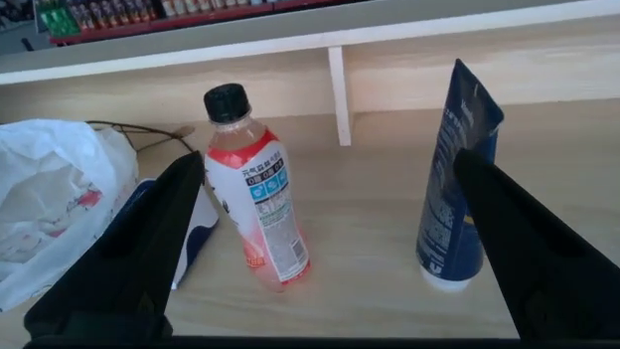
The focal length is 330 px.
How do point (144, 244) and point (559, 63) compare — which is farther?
point (559, 63)

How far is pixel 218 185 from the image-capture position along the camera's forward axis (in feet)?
0.770

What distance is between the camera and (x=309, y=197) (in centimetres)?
42.7

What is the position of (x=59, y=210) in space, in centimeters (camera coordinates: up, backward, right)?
(-5.5, -50.1, -38.7)

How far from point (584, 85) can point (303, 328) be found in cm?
52.1

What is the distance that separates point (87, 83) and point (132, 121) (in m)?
0.106

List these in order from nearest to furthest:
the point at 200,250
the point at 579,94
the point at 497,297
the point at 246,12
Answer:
the point at 497,297 → the point at 200,250 → the point at 579,94 → the point at 246,12

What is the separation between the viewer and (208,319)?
32.3 centimetres

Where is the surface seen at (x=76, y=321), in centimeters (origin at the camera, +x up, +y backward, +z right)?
(-2.6, -5.7, -4.1)

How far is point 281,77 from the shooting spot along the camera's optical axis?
542 millimetres

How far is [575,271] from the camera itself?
7.1 centimetres

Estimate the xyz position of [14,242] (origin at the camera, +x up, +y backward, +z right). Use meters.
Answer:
(-0.097, -0.464, -0.422)

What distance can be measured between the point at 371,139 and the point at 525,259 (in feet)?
1.399

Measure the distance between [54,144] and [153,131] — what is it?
18.3 cm

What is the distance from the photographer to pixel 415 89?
0.535m

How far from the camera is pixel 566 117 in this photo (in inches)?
18.20

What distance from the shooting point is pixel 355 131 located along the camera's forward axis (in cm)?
52.4

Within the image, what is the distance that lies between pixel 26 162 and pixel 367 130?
21.84 inches

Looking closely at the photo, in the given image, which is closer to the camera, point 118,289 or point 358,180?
point 118,289

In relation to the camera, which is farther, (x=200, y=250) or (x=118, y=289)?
(x=200, y=250)

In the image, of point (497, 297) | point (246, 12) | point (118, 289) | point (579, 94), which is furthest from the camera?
point (246, 12)

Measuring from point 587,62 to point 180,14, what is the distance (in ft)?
5.134

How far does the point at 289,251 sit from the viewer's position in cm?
29.0
